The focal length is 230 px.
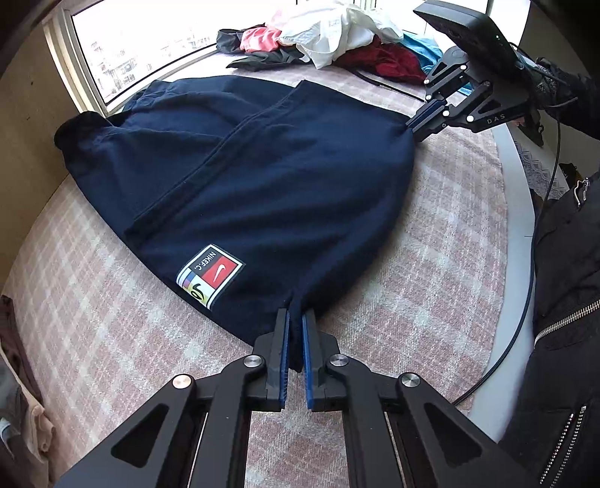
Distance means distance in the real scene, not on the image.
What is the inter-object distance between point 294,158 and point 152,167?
0.457 ft

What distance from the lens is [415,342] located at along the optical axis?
126 millimetres

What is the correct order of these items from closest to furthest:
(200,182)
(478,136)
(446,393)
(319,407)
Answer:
(319,407) → (446,393) → (200,182) → (478,136)

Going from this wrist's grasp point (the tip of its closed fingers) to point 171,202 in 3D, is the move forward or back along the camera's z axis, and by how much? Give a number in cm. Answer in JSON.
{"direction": "forward", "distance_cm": 2.9}

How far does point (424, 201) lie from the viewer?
174 millimetres

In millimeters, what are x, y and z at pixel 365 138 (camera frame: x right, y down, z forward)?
(64, -107, 189)

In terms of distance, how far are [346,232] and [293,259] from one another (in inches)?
1.56

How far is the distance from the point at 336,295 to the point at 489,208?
0.633 ft

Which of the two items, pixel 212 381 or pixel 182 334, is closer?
pixel 212 381

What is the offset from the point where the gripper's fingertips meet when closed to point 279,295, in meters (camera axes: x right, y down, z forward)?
(-0.010, -0.010, 0.003)

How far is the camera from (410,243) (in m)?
0.156

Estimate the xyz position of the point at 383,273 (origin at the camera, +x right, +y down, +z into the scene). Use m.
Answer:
(0.058, 0.013, 0.147)

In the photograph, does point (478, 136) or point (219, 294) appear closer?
point (219, 294)

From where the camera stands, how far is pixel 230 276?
0.136 m

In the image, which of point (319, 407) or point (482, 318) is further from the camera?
point (482, 318)

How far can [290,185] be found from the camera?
0.164 m

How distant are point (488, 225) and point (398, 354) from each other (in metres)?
0.158

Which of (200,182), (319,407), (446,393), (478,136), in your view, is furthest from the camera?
(478,136)

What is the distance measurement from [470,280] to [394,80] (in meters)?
0.361

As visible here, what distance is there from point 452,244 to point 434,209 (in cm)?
3.5

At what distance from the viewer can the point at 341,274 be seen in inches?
5.38

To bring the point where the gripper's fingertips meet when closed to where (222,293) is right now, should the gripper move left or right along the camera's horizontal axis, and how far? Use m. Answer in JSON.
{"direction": "left", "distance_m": 0.044}

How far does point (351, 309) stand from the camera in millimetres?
137

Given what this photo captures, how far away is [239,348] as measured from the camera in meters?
0.127

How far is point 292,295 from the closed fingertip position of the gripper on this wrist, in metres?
0.011

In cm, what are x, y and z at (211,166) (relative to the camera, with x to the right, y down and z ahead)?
(-7.1, -7.3, 17.2)

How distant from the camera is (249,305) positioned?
131mm
